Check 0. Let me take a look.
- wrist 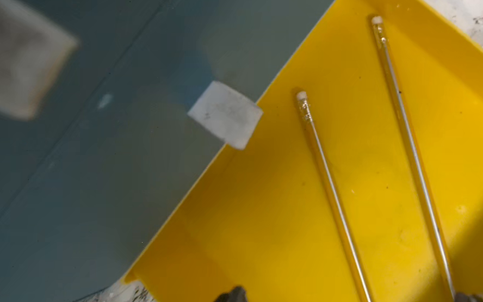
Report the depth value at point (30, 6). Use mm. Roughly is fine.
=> 77mm
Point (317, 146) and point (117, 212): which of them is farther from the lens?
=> Point (317, 146)
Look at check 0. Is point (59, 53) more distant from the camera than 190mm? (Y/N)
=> N
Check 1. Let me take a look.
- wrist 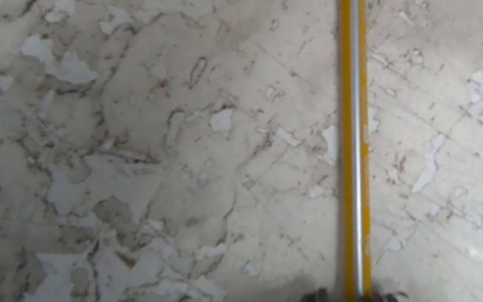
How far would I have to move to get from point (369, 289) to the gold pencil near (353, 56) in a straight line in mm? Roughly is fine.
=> 60mm
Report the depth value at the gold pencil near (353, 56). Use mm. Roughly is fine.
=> 97mm
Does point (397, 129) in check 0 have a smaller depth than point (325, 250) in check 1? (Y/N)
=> N
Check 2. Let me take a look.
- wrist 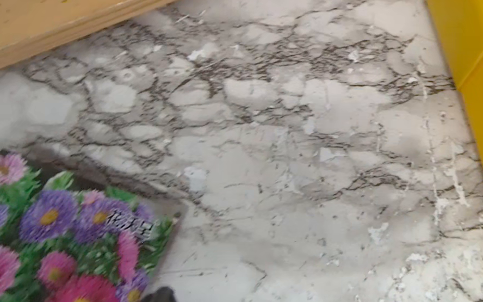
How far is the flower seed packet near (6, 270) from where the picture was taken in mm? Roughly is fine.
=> 244mm
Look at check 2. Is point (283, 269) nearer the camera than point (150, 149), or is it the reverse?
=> Point (283, 269)
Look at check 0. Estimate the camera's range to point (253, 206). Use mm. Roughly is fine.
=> 245mm
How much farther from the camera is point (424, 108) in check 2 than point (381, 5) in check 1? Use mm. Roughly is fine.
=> 154mm
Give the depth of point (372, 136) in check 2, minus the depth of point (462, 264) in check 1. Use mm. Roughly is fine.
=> 160mm
